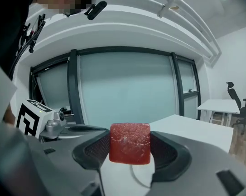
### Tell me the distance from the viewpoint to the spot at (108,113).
That's 904 millimeters.

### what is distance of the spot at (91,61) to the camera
It's 858 millimeters away.

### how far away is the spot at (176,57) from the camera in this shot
The camera is 1017 millimeters from the spot at (176,57).

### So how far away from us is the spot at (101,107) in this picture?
890 millimeters.

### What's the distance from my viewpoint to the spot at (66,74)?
I'd say 803 millimeters.

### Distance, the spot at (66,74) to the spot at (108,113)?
I'd say 811 millimeters.

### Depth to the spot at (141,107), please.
984 millimeters or so.

